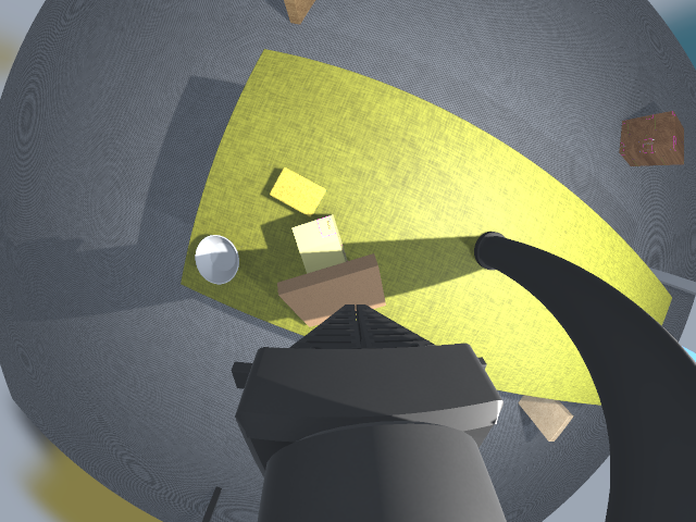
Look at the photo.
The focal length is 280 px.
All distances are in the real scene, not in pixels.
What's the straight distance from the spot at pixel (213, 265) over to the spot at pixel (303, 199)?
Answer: 26.3 cm.
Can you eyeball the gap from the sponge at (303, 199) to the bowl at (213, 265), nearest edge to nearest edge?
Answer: 12.8 cm.
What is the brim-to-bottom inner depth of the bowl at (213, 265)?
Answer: 3.5 cm.
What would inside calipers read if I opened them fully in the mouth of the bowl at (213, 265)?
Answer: 10.4 cm.
